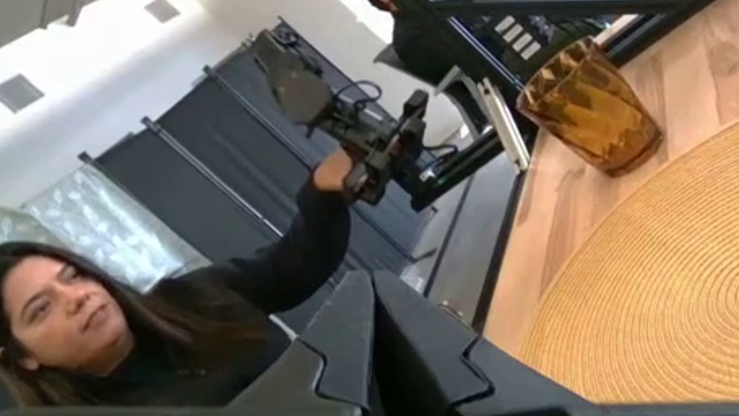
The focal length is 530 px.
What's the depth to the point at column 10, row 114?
2.88 meters.
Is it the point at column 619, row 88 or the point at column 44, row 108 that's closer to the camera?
The point at column 619, row 88.
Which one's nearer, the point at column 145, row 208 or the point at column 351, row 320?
The point at column 351, row 320.
